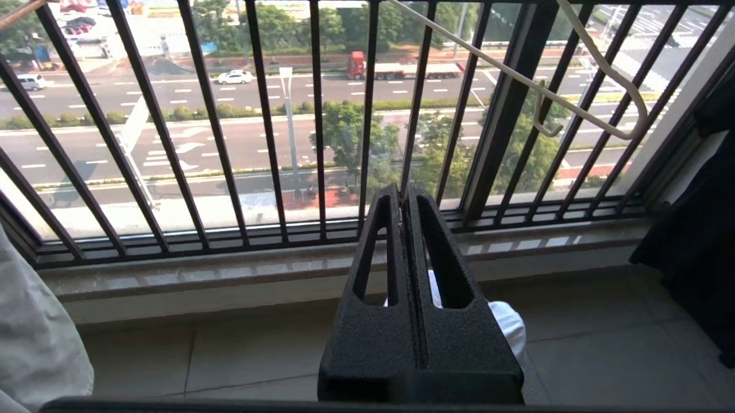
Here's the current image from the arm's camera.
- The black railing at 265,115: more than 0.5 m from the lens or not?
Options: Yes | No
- Yes
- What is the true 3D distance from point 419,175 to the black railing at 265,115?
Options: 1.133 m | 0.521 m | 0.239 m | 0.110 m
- 0.521 m
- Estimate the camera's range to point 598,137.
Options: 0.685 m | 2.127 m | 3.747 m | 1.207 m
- 1.207 m
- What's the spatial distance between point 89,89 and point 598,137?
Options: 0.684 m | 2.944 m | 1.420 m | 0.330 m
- 1.420 m
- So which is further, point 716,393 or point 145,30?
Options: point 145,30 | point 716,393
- point 716,393
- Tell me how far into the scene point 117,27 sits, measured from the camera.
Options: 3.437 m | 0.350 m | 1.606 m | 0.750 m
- 0.750 m
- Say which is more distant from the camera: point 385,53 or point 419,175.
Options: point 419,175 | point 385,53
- point 419,175
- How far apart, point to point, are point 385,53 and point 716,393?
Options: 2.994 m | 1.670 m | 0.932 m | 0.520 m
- 1.670 m
